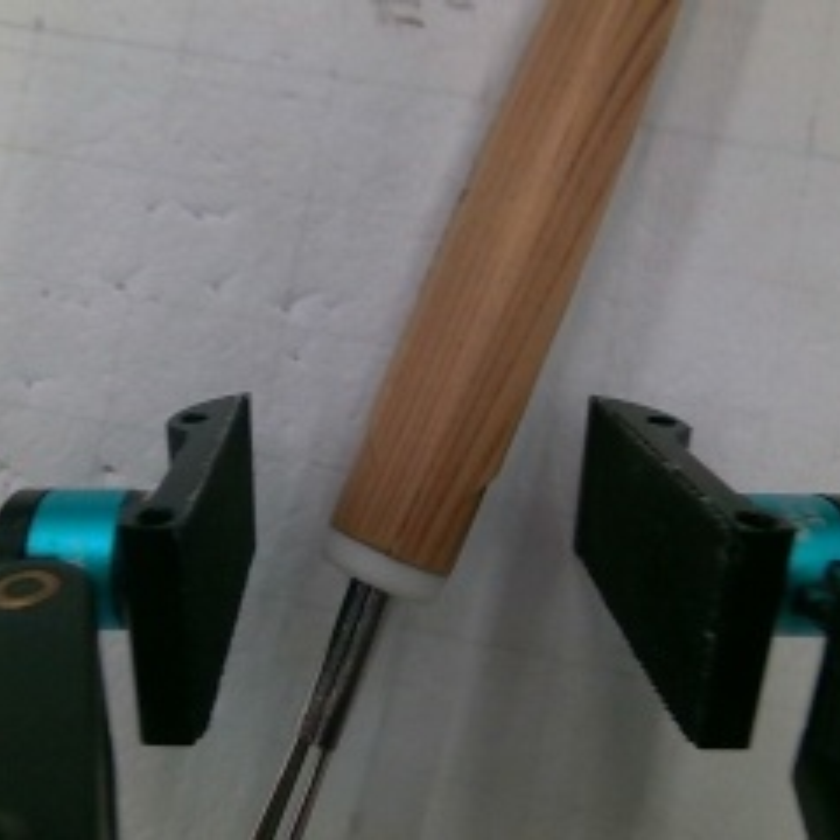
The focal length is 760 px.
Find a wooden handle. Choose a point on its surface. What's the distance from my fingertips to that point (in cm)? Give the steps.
Where the fingertips would meet: pixel (411, 470), depth ≈ 11.4 cm
Wooden handle: pixel (519, 236), depth ≈ 9.2 cm
Forward = object depth − fingertip depth = 9.2 − 11.4 = -2.2 cm
Right of the fingertips ≈ 1.1 cm
Down from the fingertips ≈ -3.0 cm
Distance = √(forward² + right² + down²) = √((-2.2)² + 1.1² + (-3.0)²) = 3.9 cm
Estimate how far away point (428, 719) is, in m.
0.109
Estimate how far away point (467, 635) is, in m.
0.110
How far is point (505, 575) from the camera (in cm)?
11.0
